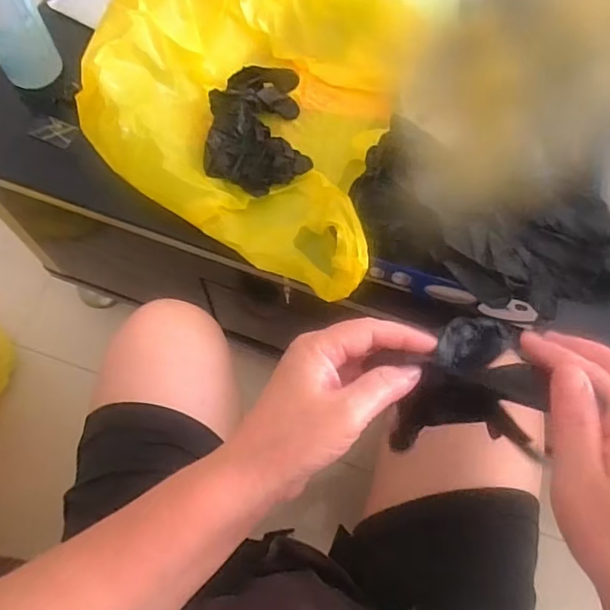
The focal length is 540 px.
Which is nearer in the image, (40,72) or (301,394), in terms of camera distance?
(301,394)

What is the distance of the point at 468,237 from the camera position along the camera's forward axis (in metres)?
0.470

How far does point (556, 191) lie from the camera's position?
0.482 metres

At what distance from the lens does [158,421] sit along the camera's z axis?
462 millimetres

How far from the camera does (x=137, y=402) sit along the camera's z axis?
0.463 metres

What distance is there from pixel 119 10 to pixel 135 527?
1.580 feet

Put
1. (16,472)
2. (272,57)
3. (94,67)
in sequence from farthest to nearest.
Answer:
(16,472) → (272,57) → (94,67)

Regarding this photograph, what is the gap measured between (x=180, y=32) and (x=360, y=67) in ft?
0.703

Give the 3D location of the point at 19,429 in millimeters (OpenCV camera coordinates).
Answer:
(-498, 217, 941)

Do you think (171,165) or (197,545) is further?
(171,165)

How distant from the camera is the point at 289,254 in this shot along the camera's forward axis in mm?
513

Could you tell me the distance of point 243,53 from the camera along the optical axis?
626mm

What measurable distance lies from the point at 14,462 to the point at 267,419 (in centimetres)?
84.0

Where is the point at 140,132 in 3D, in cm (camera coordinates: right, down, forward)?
(-15.7, -16.5, 51.5)

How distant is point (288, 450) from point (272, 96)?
1.506 ft

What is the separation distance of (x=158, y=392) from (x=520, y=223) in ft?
1.146

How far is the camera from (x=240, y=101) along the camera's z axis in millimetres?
578

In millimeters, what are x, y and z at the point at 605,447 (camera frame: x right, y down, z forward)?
(144, 68, 259)

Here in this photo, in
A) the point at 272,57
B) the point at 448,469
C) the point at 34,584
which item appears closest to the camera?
the point at 34,584

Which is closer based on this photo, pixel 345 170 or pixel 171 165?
pixel 171 165

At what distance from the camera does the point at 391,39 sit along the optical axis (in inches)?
25.24

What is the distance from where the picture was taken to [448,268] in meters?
0.476

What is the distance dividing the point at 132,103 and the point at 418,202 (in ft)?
0.950
